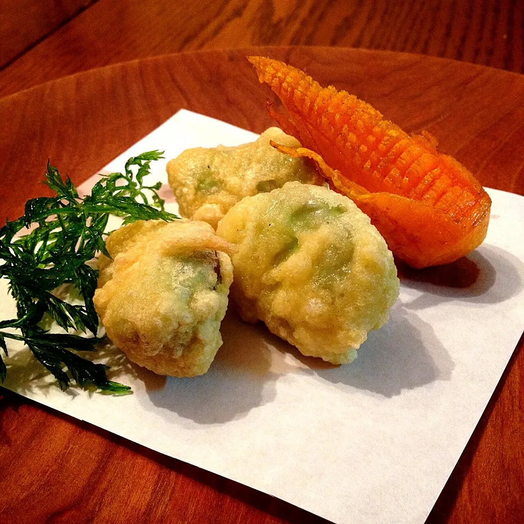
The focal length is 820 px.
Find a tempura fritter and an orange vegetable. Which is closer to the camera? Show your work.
Tempura fritter: at (310, 268), depth ≈ 18.5 cm
Orange vegetable: at (383, 168), depth ≈ 20.8 cm
Compare the depths: 18.5 < 20.8
Answer: tempura fritter
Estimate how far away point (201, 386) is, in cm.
18.8
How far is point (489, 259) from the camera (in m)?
0.217
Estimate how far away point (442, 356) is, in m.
0.192
